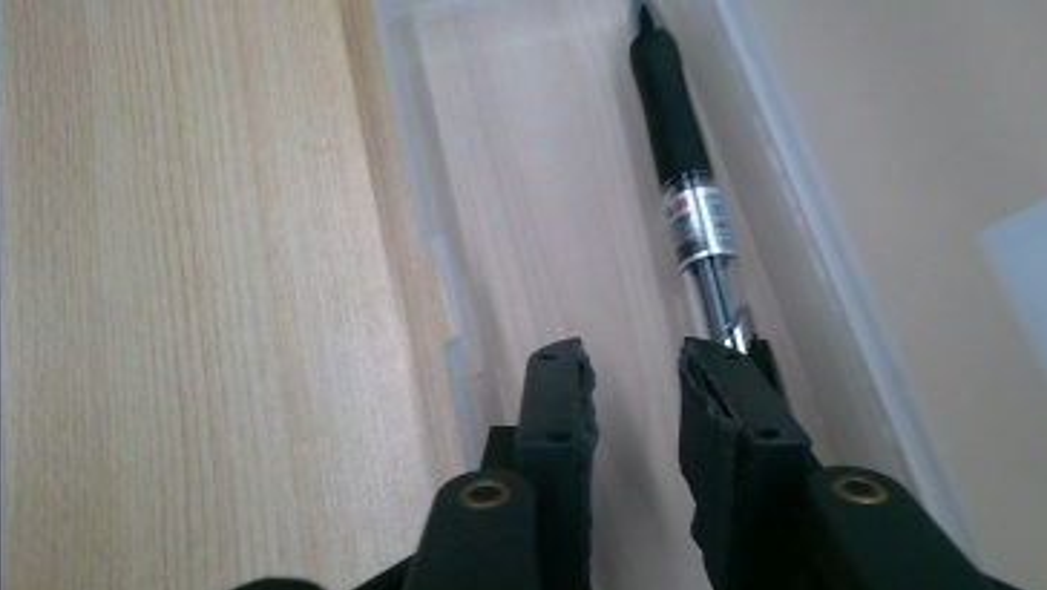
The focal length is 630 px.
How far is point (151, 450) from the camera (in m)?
0.123
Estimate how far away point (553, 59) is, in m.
0.151
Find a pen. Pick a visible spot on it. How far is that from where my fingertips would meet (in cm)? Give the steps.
Where the fingertips would meet: at (629, 381), depth ≈ 11.2 cm
Pen: at (706, 251), depth ≈ 13.0 cm
Ahead = object depth − fingertip depth = 13.0 − 11.2 = 1.8 cm
Right of the fingertips ≈ 1.7 cm
Down from the fingertips ≈ -2.6 cm
Straight-line distance = √(ahead² + right² + down²) = √(1.8² + 1.7² + (-2.6)²) = 3.6 cm
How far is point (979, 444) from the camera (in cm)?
12.4
